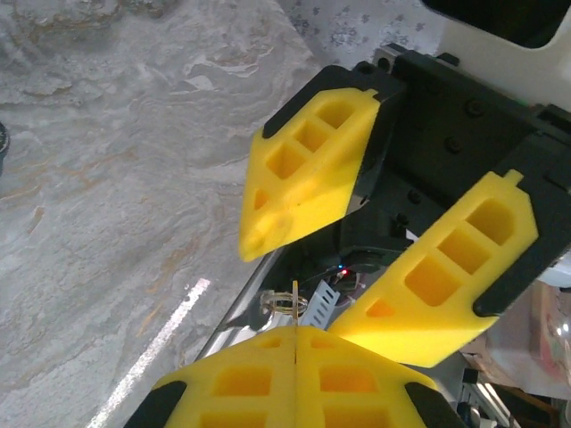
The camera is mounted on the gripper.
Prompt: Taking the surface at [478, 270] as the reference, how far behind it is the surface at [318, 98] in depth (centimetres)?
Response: Around 3.1 centimetres, I think.

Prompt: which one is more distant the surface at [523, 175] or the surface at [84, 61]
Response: The surface at [84, 61].

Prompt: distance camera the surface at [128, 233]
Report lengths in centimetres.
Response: Somewhere near 33.9 centimetres.

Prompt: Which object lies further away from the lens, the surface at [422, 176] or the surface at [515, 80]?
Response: The surface at [422, 176], by depth.

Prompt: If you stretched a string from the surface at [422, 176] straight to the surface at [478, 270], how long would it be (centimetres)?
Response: Looks like 6.1 centimetres.

